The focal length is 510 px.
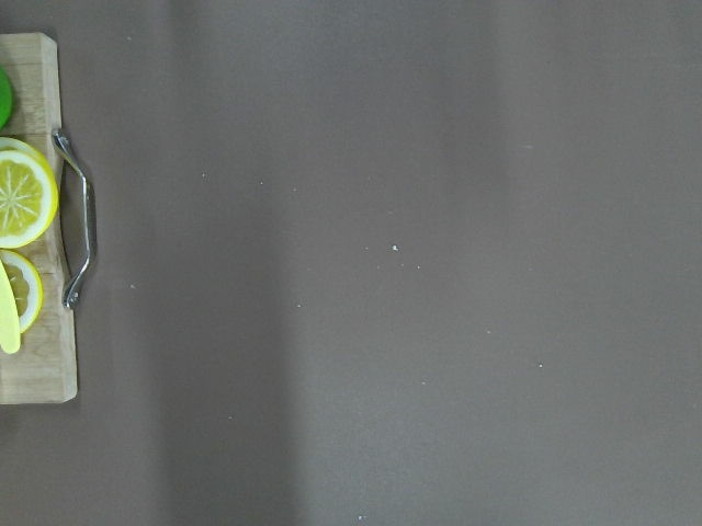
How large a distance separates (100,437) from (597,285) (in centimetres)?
34.7

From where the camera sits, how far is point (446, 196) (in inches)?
13.04

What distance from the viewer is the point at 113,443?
0.343m

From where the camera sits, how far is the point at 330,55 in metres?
0.330

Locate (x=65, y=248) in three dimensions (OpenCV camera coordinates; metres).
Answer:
(-0.191, -0.009, 0.337)

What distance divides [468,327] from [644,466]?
0.487 feet

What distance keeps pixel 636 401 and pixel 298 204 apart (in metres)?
0.257

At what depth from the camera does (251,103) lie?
13.09 inches

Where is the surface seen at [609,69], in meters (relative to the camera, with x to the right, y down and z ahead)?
(0.165, -0.123, 0.325)

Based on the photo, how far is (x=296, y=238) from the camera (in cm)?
33.5

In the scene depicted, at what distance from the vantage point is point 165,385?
34.1 cm

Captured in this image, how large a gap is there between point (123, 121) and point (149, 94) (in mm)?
25

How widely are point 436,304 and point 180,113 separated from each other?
21.0cm

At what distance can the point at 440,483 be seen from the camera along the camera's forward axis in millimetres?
338

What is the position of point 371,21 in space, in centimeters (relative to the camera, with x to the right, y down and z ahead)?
(1.2, -15.6, 32.9)

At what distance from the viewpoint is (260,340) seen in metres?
0.338

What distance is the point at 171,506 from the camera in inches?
13.52

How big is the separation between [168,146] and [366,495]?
0.879 feet
